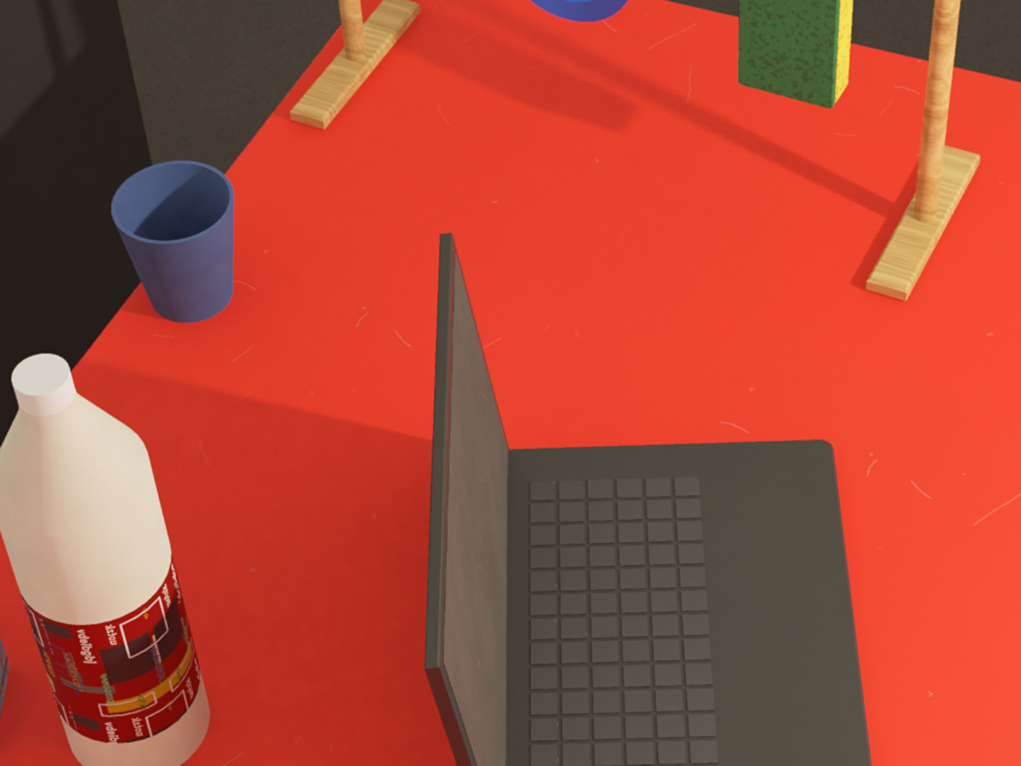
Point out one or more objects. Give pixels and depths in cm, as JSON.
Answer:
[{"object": "bottle", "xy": [98, 576], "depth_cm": 128.7}, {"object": "laptop", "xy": [630, 591], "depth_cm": 149.2}]

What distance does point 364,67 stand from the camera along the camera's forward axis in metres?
1.868

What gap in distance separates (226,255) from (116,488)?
0.429 metres

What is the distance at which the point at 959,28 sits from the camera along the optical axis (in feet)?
9.841

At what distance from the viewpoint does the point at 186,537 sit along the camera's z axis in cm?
155.7

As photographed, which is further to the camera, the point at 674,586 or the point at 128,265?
the point at 128,265

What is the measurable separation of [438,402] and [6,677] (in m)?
0.355

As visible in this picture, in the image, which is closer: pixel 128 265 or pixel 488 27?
pixel 488 27

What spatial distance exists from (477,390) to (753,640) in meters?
0.231

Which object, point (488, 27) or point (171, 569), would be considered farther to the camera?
point (488, 27)

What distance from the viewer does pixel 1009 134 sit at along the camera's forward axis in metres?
1.791

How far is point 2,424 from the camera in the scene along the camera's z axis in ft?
7.352

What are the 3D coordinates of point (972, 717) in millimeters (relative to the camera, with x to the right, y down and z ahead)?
(280, 202, 1428)

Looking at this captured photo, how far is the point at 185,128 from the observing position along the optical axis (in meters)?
2.942

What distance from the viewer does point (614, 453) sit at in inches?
61.93

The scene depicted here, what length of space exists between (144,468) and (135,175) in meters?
0.439

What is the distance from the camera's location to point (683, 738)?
1413mm

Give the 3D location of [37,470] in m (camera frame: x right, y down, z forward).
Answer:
(-0.250, 0.046, 1.247)
